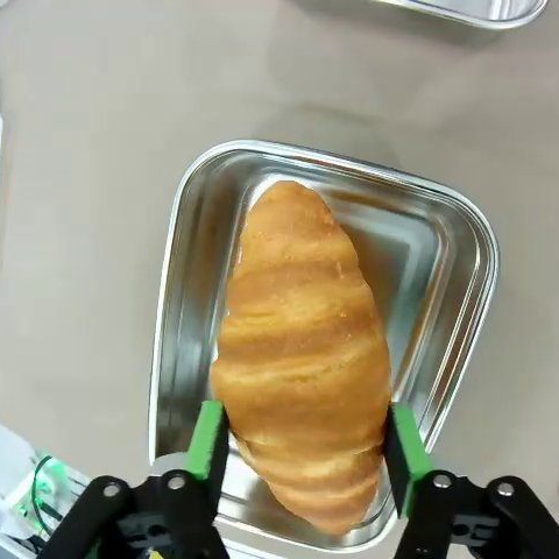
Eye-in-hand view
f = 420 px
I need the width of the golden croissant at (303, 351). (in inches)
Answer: That'd be about 2.1 inches.
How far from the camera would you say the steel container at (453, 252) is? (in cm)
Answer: The depth is 19.8 centimetres.
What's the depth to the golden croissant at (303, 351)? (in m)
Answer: Somewhere near 0.118 metres.
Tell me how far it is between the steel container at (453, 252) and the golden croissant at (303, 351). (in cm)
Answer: 11.2 centimetres
